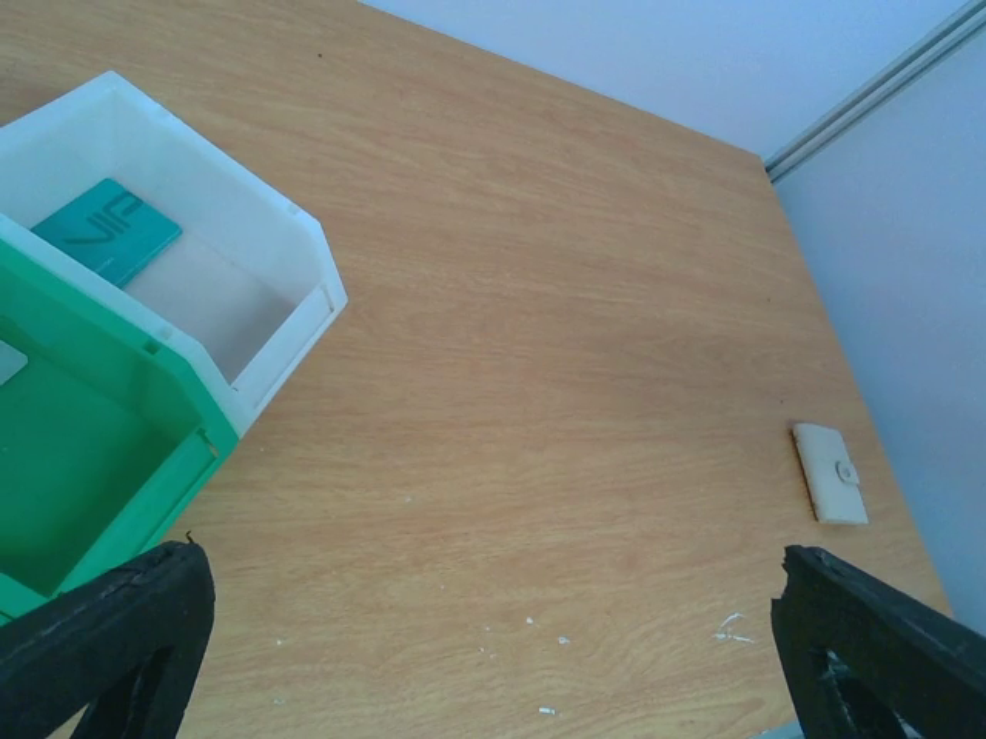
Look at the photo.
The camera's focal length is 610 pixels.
to reach the white box at (x=241, y=296) do the jaws go right? Write 1 for yes and 0 for no. 0
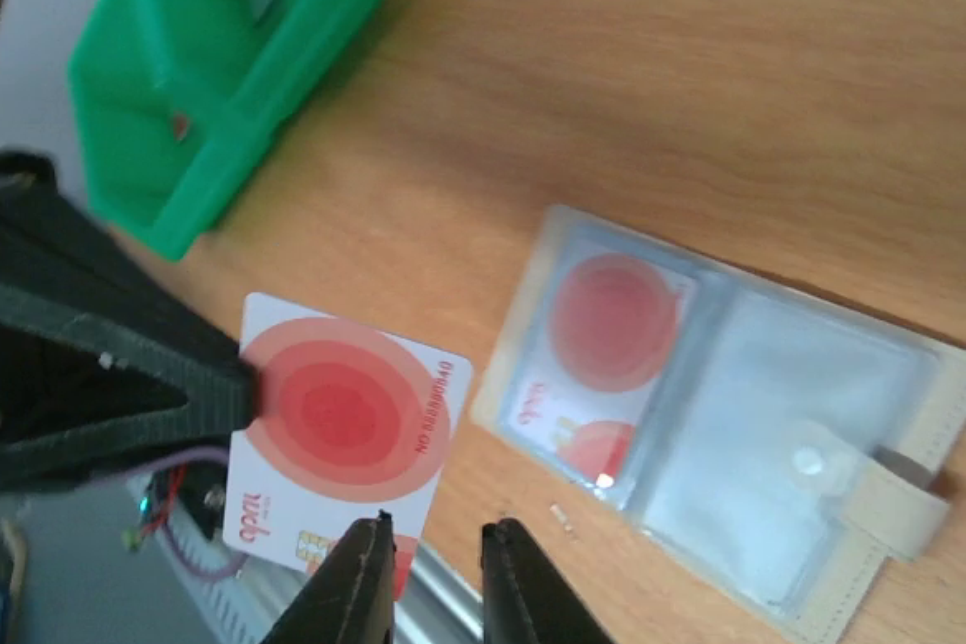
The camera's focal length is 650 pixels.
to reach the card holder at (x=785, y=440) do the jaws go right? Write 1 for yes and 0 for no. 1
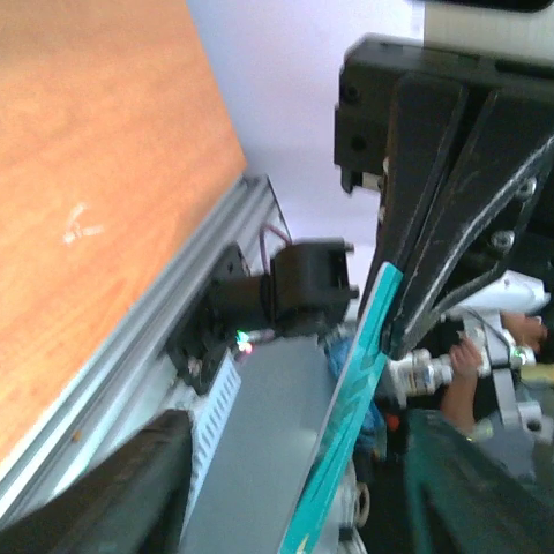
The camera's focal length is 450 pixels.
to reach the teal credit card at (x=366, y=362) do the jaws go right? Write 1 for yes and 0 for no. 1
